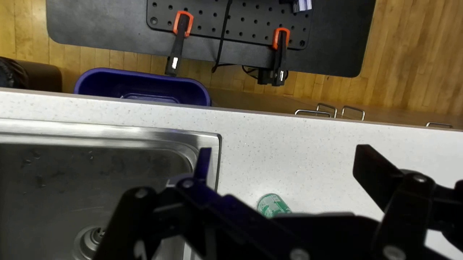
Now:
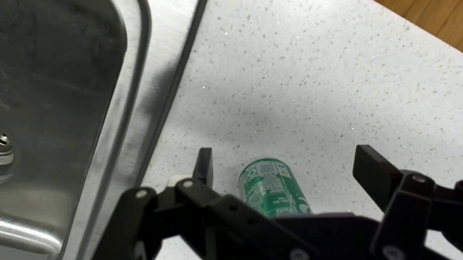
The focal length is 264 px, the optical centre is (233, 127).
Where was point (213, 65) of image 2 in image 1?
[230, 164]
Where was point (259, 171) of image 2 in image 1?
[265, 202]
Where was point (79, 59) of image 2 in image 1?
[149, 174]
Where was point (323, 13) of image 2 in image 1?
[269, 128]
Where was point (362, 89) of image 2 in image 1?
[297, 150]
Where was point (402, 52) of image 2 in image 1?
[307, 130]
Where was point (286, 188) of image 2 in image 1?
[280, 207]
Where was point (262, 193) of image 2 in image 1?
[271, 212]
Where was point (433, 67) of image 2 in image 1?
[323, 130]
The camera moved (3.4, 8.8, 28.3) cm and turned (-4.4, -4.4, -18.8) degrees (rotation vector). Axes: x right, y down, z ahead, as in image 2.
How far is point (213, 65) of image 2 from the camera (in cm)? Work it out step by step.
Same point in image 1: (230, 164)
Lens distortion: small
With the camera's turn undone = (230, 164) rotated by (4.4, 4.4, 18.8) degrees = (241, 144)
Shift in y = 144 - 65 = 79 px
Pixels from centre = 144 - 127 = 17 px
Depth = (focal length * move down - pixels from centre * move ahead) / shift = (264 * 8.8 - 17 * 28.3) / 79 = (2323.2 - 481.1) / 79 = 1842.1 / 79 = 23.3 cm
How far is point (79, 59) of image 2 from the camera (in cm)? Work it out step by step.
Same point in image 1: (149, 174)
Lens distortion: small
With the camera's turn undone = (149, 174) rotated by (4.4, 4.4, 18.8) degrees = (164, 128)
Shift in x = 164 - 79 = 85 px
Pixels from centre = 164 - 233 = -69 px
Depth = (focal length * move right - pixels from centre * move ahead) / shift = (264 * 3.4 - (-69) * 28.3) / 85 = (897.6 - (-1952.7)) / 85 = 2850.3 / 85 = 33.5 cm
